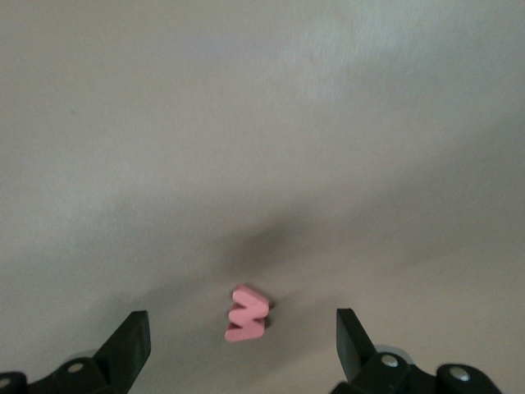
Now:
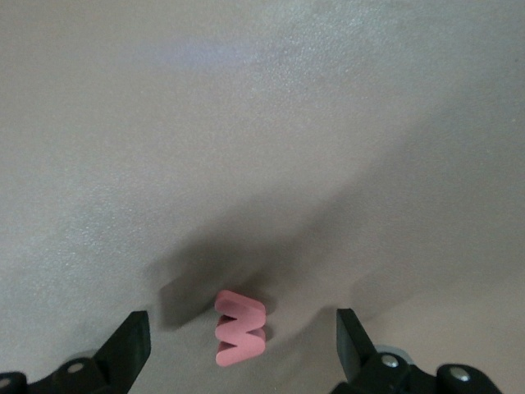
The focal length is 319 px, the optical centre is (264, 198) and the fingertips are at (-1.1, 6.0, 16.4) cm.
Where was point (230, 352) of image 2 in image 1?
[236, 332]
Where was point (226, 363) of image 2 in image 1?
[233, 339]
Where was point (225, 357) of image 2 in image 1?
[232, 335]
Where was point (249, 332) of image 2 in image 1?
[254, 320]
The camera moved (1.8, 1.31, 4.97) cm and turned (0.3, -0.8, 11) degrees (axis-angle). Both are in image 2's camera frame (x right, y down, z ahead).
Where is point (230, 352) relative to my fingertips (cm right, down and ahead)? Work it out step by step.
Match in image 1: (236, 332)
Lens distortion: small
Without the rotation = (236, 332) rotated by (-0.3, 0.8, -11) degrees = (267, 336)
Shift in x = 267 - 230 = 37 px
Pixels from centre = 267 - 264 = 3 px
Depth = (focal length · move right - pixels from centre · move ahead) / shift = (319 · 1.8 - 3 · 4.97) / 37 = (574.2 - 14.91) / 37 = 559.29 / 37 = 15.1 cm
Right of the camera = (x - centre x) · depth / focal length = (230 - 264) · 15.1 / 319 = -1.6 cm
Down from the camera = (y - centre y) · depth / focal length = (352 - 198) · 15.1 / 319 = 7.3 cm
From the fingertips = (right, down, depth) - fingertips = (-1.6, 7.3, 15.1) - (-1.1, 6.0, 16.4) = (-0.5, 1.3, -1.3) cm
Is that point where the fingertips would close? maybe
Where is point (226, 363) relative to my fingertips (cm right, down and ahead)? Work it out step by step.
Match in image 1: (233, 339)
Lens distortion: small
Without the rotation = (233, 339) rotated by (-0.3, 0.8, -11) degrees = (265, 344)
Shift in x = 265 - 226 = 39 px
Pixels from centre = 265 - 264 = 1 px
Depth = (focal length · move right - pixels from centre · move ahead) / shift = (319 · 1.8 - 1 · 4.97) / 39 = (574.2 - 4.97) / 39 = 569.23 / 39 = 14.6 cm
Right of the camera = (x - centre x) · depth / focal length = (226 - 264) · 14.6 / 319 = -1.7 cm
Down from the camera = (y - centre y) · depth / focal length = (363 - 198) · 14.6 / 319 = 7.6 cm
From the fingertips = (right, down, depth) - fingertips = (-1.7, 7.6, 14.6) - (-1.1, 6.0, 16.4) = (-0.6, 1.6, -1.8) cm
Is that point where the fingertips would close? maybe
